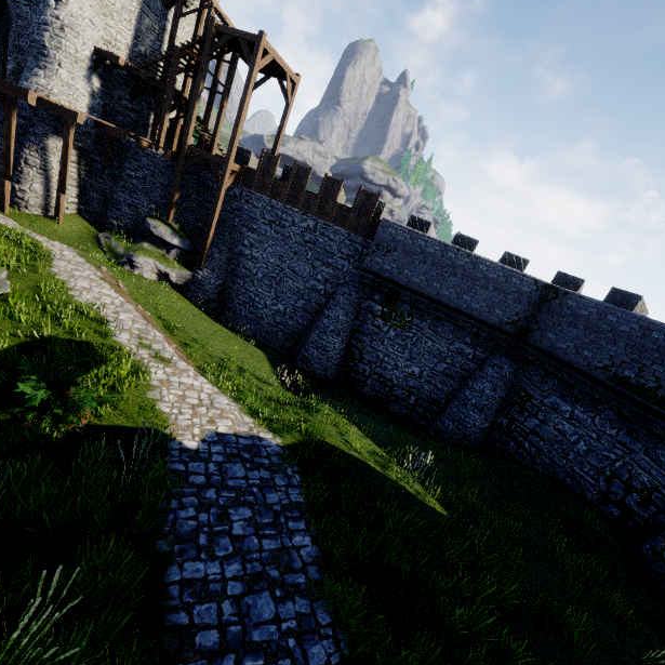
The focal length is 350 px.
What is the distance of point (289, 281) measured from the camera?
1979 cm

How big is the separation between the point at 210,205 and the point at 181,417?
16117 millimetres

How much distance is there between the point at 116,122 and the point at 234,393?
21.4 meters

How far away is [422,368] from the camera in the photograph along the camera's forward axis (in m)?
17.9

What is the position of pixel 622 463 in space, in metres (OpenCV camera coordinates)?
(10.13, 4.57, 12.06)

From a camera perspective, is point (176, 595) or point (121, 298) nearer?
point (176, 595)

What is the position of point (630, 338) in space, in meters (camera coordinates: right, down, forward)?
(10.47, 0.23, 12.17)

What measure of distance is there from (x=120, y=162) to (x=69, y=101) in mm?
3494

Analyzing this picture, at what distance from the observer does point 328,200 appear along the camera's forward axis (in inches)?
716

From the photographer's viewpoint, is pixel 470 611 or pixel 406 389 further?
pixel 406 389

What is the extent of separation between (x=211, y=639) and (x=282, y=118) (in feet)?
78.0

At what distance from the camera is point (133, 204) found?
814 inches

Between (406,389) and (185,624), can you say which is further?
(406,389)

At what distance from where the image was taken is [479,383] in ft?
52.9

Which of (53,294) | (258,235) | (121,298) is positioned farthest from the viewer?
(258,235)

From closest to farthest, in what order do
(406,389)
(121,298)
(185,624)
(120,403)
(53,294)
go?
(185,624)
(120,403)
(53,294)
(121,298)
(406,389)

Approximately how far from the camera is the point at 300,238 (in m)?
19.1

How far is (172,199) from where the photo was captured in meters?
20.1

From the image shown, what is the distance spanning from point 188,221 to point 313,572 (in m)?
20.2

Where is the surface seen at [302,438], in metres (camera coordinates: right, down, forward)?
(-0.85, 2.95, 9.60)

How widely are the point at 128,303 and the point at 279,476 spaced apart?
9.46 metres

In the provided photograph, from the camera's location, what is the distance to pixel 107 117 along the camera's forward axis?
21488 mm

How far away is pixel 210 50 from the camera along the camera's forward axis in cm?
1794
